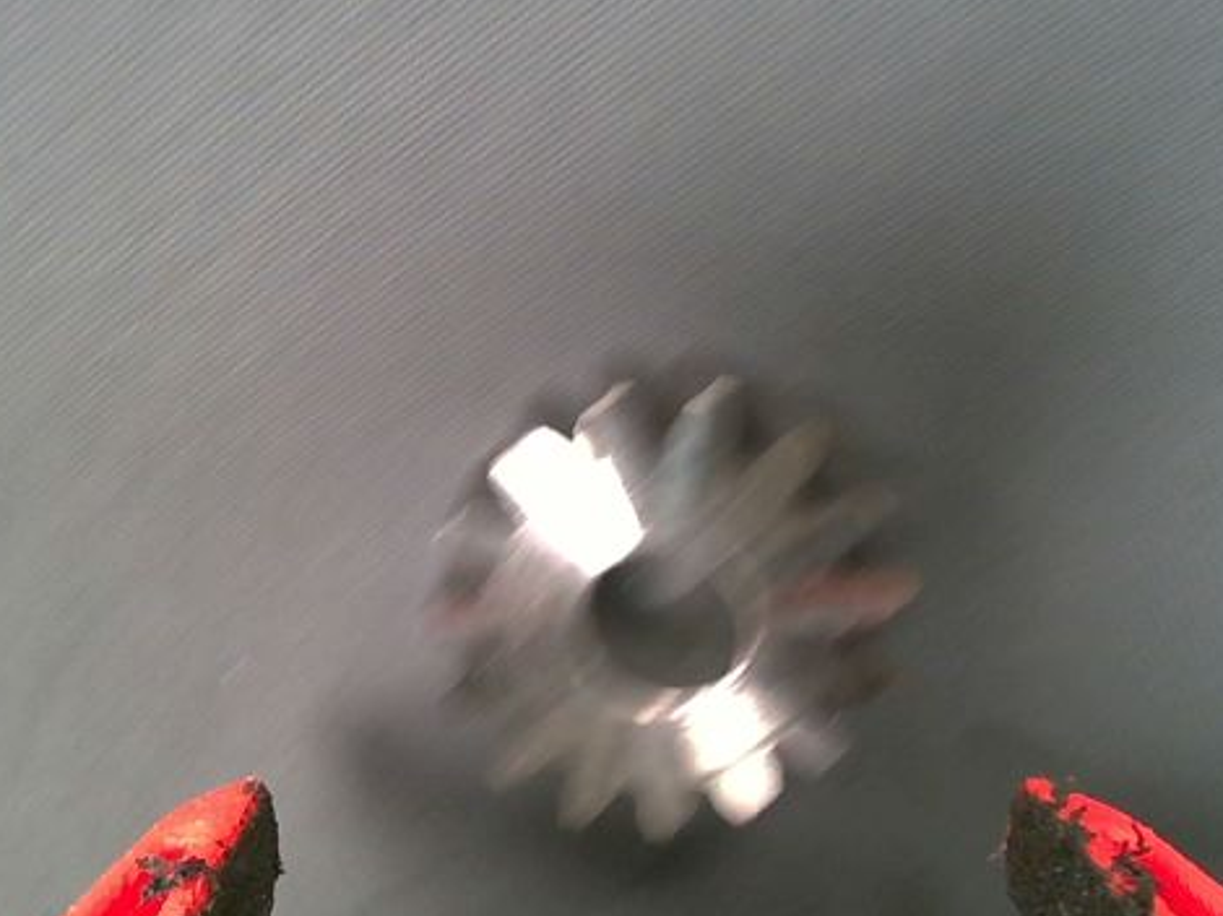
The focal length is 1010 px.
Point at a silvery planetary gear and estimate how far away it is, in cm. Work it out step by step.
Pixel: (662, 607)
Edge pixels: (462, 689), (878, 525)
Span in the image = √((878 − 462)² + (689 − 525)²) = 447 px
Actual span ≈ 5.1 cm
Distance from the camera = focal length × actual span / span in the image = 1010 × 5.1 / 447 = 11.5 cm
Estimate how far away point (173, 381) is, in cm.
11.0
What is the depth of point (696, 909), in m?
0.130
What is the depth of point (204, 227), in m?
0.105
